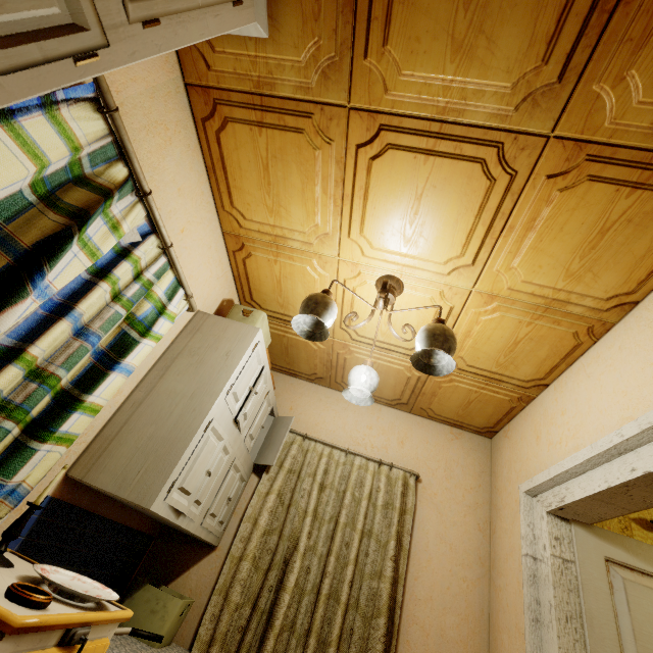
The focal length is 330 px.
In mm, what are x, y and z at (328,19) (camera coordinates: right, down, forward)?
(6, -1177, 1254)

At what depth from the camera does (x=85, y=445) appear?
5.28 feet

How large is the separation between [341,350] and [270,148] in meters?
1.64

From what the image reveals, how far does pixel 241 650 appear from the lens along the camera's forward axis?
2.06 metres

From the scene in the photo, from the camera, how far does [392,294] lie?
2004mm

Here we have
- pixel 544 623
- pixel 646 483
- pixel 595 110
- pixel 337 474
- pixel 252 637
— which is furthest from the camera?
pixel 337 474

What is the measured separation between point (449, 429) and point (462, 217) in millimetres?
2182

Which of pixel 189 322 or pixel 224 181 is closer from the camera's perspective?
pixel 224 181

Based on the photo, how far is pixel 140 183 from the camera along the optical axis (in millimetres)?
1378

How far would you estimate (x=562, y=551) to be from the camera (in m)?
1.82

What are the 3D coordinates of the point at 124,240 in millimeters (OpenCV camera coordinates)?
(-915, -391, 1482)

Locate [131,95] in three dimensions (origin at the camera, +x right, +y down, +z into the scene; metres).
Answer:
(-0.81, -0.96, 1.36)

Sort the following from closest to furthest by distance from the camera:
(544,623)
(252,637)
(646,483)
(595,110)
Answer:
1. (595,110)
2. (646,483)
3. (544,623)
4. (252,637)

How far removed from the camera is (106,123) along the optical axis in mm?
1223

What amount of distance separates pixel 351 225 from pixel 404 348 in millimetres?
1087

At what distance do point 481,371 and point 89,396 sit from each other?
7.90 ft

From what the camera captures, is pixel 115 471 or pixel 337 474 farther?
pixel 337 474

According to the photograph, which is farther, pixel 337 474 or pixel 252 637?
pixel 337 474

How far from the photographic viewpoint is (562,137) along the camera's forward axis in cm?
128

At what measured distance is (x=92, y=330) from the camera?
1.39 meters

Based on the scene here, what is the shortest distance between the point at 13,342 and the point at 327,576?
232cm

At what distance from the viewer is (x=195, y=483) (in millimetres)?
1741

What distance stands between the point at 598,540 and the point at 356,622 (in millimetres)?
1568
